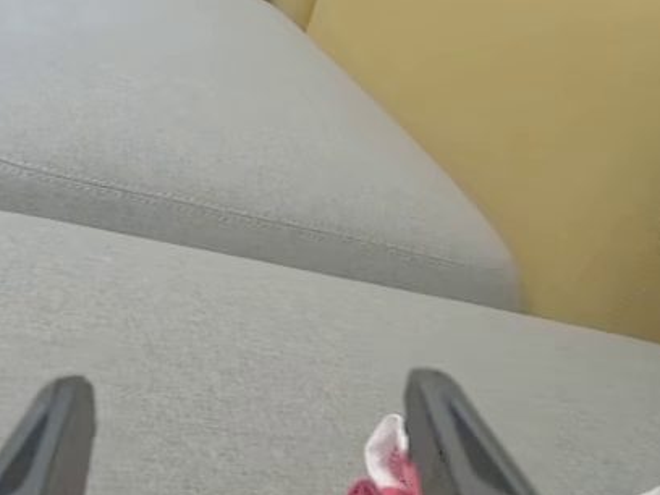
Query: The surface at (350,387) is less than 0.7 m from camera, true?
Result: yep
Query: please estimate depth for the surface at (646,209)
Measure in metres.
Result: 0.739 m from the camera.
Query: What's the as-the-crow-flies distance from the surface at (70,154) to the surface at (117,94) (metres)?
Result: About 0.116 m, straight-line.
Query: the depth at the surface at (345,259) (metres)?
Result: About 0.682 m from the camera.
